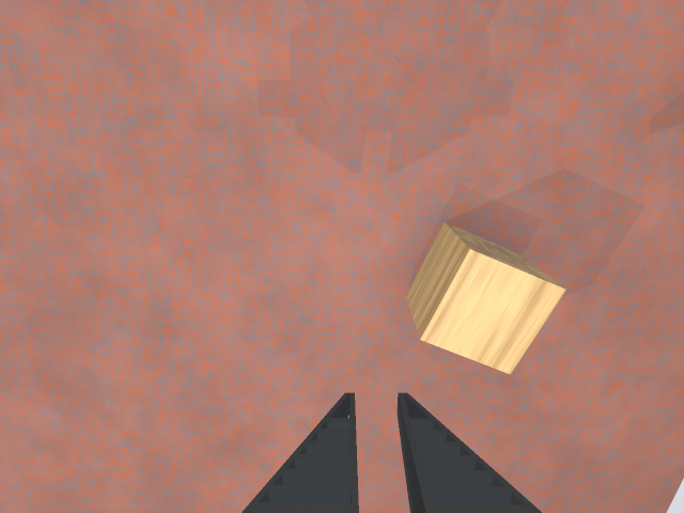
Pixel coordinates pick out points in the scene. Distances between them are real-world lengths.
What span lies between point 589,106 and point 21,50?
0.34 meters

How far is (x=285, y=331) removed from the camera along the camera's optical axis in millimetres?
293

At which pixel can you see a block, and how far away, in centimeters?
(480, 299), 21.9 centimeters

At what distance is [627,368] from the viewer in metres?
0.30

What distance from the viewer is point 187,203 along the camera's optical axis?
10.36 inches

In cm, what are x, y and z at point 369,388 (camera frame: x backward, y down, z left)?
(-30.8, 10.1, -2.1)

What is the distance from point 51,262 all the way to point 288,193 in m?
0.17

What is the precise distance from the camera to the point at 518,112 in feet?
0.80

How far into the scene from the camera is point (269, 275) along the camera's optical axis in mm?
279

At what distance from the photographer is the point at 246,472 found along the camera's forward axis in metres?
0.34

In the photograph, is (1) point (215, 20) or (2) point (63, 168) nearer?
(1) point (215, 20)

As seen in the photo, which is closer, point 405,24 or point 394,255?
point 405,24

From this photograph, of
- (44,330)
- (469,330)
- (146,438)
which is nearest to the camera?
(469,330)

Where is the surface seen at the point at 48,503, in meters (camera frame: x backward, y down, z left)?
(-0.352, 0.217, 0.257)

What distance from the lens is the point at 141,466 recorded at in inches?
13.24

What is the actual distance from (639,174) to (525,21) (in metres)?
0.12

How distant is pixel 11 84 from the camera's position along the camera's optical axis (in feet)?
0.79

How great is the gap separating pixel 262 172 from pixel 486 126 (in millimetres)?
142
